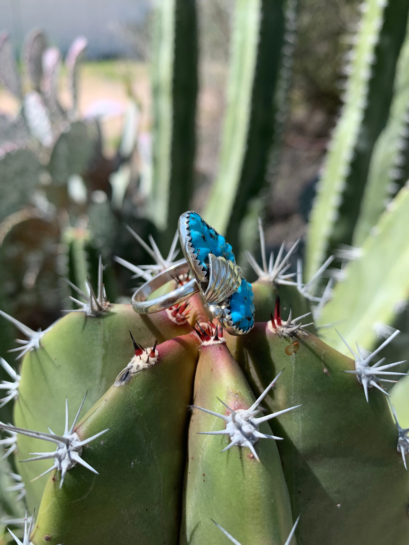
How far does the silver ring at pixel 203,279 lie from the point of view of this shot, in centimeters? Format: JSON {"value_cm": 16.5}
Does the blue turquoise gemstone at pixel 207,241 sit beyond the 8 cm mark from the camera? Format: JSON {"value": true}
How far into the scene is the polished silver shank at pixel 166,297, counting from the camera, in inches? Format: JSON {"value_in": 6.8}
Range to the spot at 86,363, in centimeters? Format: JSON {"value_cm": 18.1}
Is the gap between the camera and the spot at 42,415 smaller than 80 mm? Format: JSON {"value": false}
